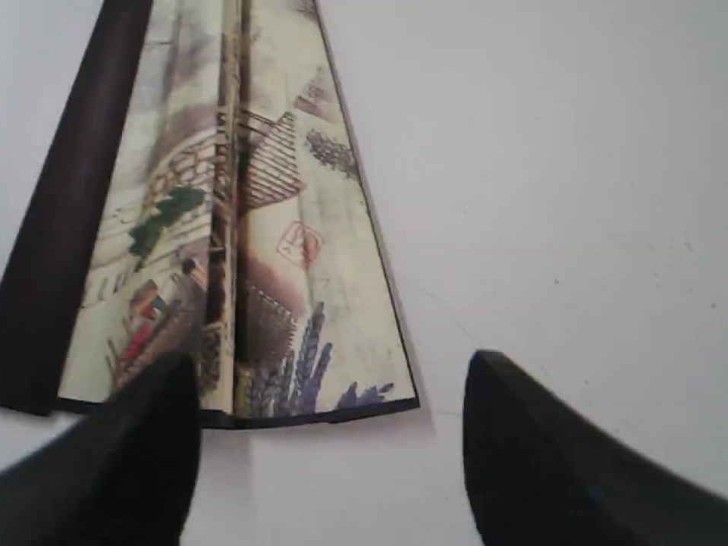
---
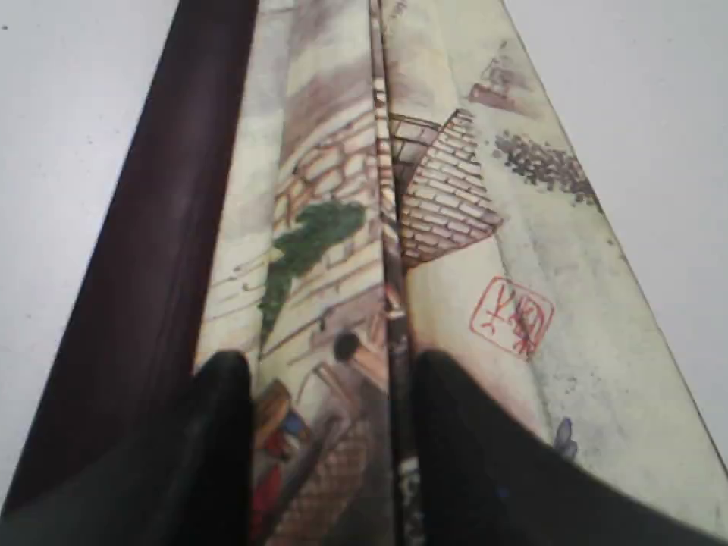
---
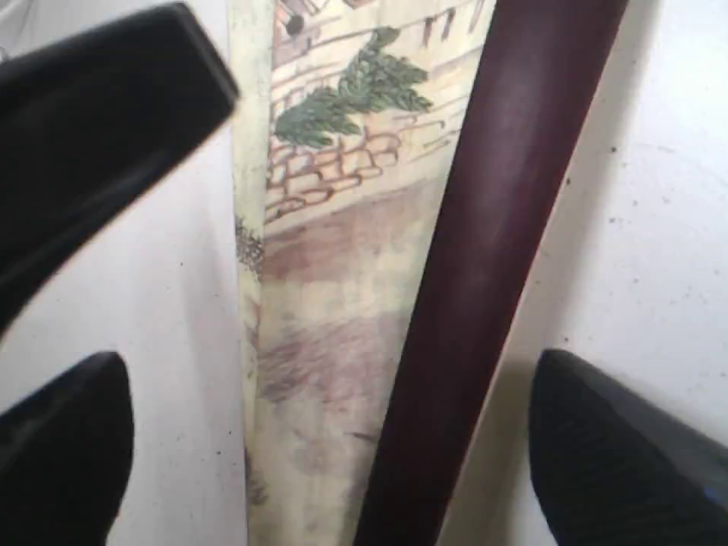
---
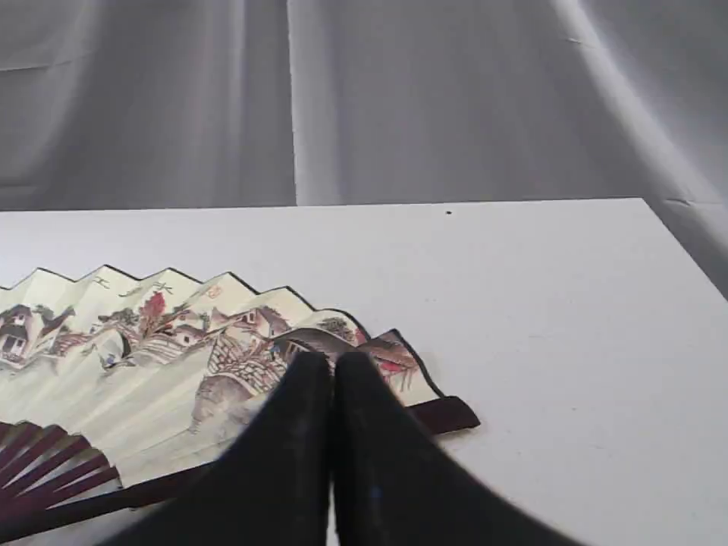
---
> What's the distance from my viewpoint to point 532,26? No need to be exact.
approx. 1.28 metres
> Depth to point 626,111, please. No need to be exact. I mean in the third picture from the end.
approx. 0.21 metres
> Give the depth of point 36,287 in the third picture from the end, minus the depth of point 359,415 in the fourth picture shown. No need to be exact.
0.06 metres
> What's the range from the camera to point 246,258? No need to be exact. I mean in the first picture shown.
approx. 0.25 metres
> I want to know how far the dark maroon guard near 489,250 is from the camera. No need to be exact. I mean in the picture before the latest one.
approx. 0.13 metres
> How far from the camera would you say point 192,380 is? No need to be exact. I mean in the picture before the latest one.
approx. 0.25 metres
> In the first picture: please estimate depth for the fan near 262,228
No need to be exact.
approx. 0.25 metres
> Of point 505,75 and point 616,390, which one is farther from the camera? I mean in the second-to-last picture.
point 505,75
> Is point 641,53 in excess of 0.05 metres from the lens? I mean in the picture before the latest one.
yes
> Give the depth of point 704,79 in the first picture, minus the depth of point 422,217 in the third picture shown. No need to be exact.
0.17 metres
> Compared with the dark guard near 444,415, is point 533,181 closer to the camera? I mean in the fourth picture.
no
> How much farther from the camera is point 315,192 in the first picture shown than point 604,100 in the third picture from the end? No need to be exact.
0.05 metres
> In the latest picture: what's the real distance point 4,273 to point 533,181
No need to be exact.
approx. 1.07 metres
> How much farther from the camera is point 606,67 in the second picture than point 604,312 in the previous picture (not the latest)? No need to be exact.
0.09 metres
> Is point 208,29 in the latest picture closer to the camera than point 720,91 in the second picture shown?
no
